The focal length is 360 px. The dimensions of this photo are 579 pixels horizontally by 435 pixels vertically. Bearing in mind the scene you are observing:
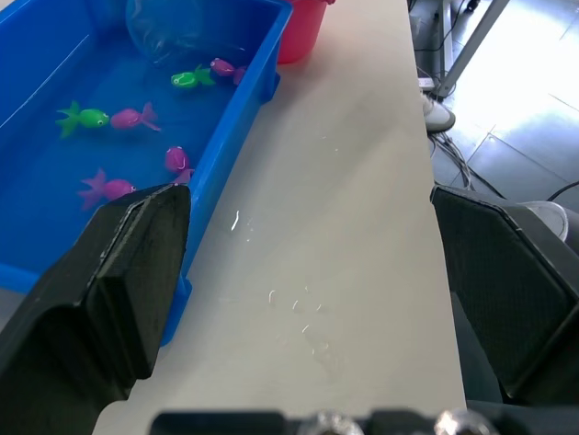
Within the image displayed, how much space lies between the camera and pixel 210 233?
27.1cm

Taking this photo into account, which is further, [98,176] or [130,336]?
[98,176]

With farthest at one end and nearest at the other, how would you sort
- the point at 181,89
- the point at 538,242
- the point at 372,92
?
the point at 372,92
the point at 181,89
the point at 538,242

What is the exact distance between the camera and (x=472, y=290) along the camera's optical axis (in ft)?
0.262

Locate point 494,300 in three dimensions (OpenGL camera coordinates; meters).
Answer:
(0.041, -0.017, -0.072)

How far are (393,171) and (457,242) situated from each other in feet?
0.851

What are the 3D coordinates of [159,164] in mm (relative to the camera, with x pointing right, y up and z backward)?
(-100, 41, -278)

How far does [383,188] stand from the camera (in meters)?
0.322

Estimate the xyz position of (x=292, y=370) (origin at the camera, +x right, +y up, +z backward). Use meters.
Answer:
(0.002, -0.096, -0.228)

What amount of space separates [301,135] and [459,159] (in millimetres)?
1181

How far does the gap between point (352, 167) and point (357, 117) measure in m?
0.070

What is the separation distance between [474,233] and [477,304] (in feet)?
0.051

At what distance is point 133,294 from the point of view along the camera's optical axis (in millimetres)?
62

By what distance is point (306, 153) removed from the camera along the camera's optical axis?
33.3 cm

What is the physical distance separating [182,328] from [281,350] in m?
0.065

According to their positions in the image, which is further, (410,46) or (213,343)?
(410,46)

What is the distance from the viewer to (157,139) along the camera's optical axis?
0.289 meters

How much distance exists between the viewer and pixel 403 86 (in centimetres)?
40.9

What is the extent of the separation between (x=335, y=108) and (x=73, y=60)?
0.245 meters

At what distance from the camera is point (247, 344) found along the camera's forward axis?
0.764 ft

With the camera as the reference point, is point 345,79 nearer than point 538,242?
No

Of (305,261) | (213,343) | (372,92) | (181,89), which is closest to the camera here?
(213,343)

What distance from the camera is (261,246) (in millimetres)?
273
